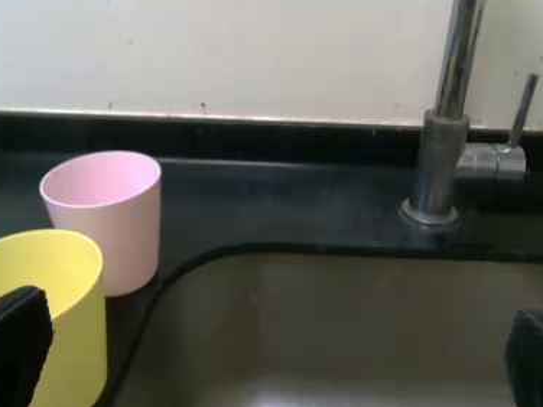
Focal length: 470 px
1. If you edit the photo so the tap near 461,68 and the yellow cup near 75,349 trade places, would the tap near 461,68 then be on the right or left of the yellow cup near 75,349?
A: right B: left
B: left
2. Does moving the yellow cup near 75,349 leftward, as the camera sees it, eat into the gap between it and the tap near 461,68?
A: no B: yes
A: no
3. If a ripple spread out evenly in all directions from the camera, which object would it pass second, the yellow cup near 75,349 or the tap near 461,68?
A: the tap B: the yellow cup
A: the tap
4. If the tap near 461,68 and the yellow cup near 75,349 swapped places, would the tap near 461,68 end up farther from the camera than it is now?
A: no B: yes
A: no
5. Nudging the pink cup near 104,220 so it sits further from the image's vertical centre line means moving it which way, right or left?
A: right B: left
B: left
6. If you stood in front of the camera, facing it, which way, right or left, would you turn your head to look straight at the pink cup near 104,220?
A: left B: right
B: right
